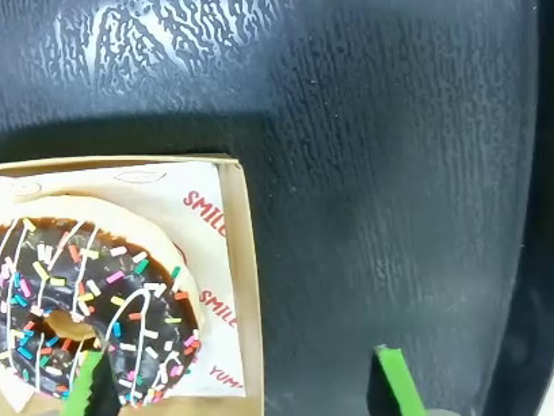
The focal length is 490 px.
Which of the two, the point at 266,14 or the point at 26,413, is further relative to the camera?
the point at 26,413

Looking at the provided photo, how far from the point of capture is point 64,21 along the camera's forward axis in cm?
14.4

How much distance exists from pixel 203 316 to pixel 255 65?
0.085m

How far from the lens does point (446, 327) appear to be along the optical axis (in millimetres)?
203

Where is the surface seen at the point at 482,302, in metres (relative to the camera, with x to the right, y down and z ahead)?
(0.089, 0.040, 0.197)

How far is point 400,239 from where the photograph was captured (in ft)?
0.598

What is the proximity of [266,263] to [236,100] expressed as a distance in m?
0.064

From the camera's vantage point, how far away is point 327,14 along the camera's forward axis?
145mm

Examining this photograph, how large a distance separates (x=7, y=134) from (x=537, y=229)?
0.676 feet

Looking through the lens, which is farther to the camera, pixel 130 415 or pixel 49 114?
pixel 130 415

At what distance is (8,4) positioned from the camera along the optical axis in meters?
0.141

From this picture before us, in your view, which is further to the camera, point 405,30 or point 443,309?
point 443,309

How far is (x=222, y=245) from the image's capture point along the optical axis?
15.1cm

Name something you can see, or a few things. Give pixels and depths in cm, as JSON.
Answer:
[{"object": "black tray", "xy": [340, 56], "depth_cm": 15.2}, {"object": "paper-lined cardboard box", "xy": [211, 396], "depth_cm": 18.9}, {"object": "purple sprinkled donut", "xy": [84, 306], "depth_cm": 14.4}]

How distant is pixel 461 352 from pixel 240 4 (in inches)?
6.87

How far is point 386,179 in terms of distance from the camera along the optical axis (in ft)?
0.562

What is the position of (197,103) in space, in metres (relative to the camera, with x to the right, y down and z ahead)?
(-0.026, -0.035, 0.159)

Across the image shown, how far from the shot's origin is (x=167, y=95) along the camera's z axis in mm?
157
